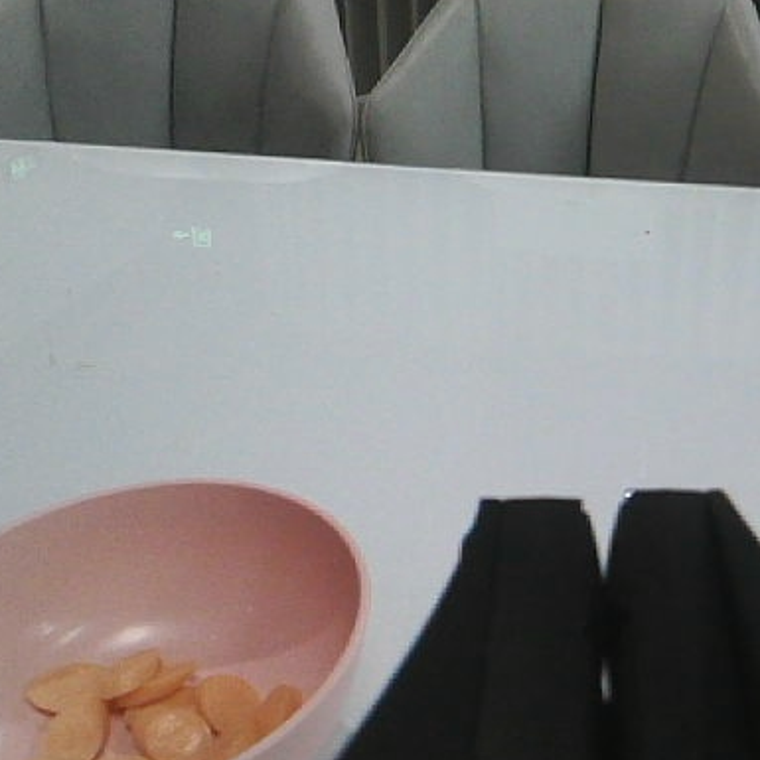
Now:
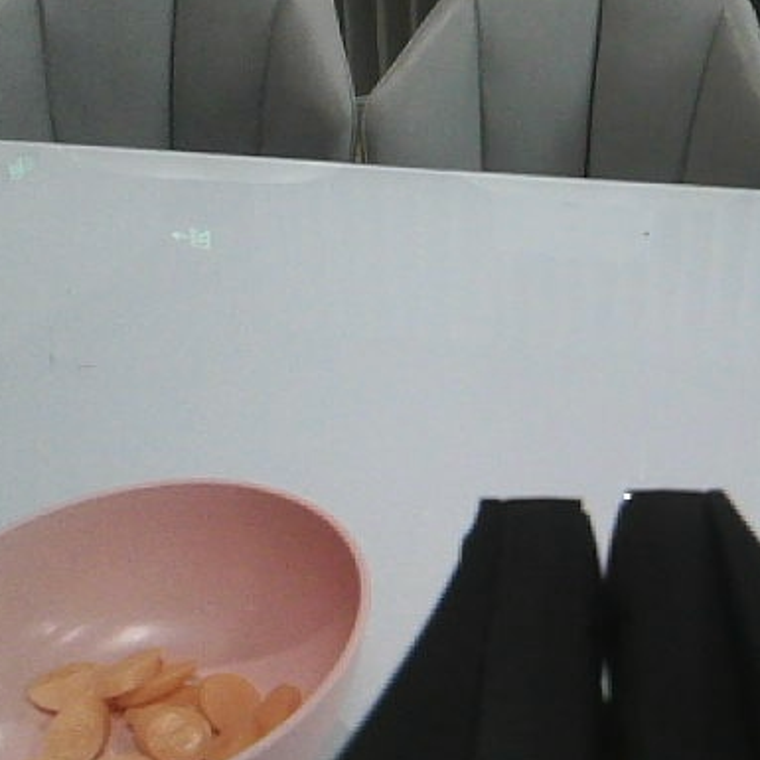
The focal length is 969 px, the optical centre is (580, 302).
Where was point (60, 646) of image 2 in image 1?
[59, 646]
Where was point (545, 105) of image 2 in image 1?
[546, 104]
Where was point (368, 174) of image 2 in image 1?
[369, 173]
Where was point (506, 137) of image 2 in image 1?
[507, 135]
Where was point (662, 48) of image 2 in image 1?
[663, 46]
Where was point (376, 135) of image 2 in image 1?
[376, 134]
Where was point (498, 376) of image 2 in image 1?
[499, 375]
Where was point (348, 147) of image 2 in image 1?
[349, 145]
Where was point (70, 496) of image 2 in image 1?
[69, 496]
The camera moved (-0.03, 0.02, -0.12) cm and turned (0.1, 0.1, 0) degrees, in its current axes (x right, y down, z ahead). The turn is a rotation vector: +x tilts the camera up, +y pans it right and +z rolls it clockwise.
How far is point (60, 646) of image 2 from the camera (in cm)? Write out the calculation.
Same point in image 1: (59, 646)
Lens distortion: small
Corrected for the turn = (59, 646) rotated by (-0.1, -0.1, 0) degrees = (56, 648)
Parallax in x = 56 − 60 = -4 px, too small to triangulate
Estimated depth ≈ 32.3 cm
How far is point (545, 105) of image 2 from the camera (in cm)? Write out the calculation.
Same point in image 1: (546, 104)
Lens distortion: small
Corrected for the turn = (546, 104) rotated by (-0.1, -0.1, 0) degrees = (544, 106)
Parallax in x = 544 − 545 = -1 px, too small to triangulate
Estimated depth ≈ 114.8 cm
